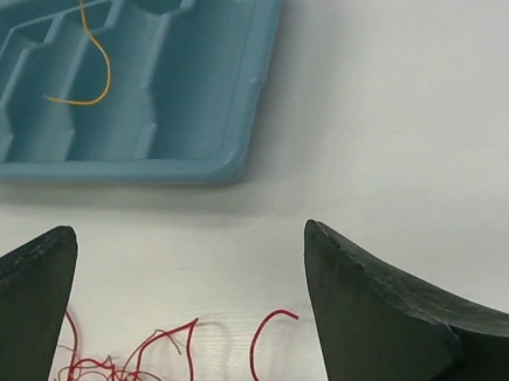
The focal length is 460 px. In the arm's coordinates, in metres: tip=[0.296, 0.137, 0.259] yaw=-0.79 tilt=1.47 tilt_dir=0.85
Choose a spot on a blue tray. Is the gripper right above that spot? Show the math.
Blue tray: pixel (185, 6)
Where the gripper would land: (378, 359)
Gap right in the image ≈ -0.115 m
Gap up in the image ≈ 0.373 m
Image right, in the arm's axes = (cos(yaw), sin(yaw)) = (cos(-0.79), sin(-0.79)) = (0.704, -0.710)
Image up, in the arm's axes = (-sin(yaw), cos(yaw)) = (0.710, 0.704)
Move = gap right · image right + gap up · image up = -0.115 · (0.704, -0.710) + 0.373 · (0.710, 0.704) = (0.184, 0.344) m
Target = tip + move = (0.296, 0.137) + (0.184, 0.344) = (0.480, 0.481) m
Length of the move = √(0.184² + 0.344²) = 0.390 m
Lined up (within 0.02 m)? 0.390 ≥ 0.02, so no
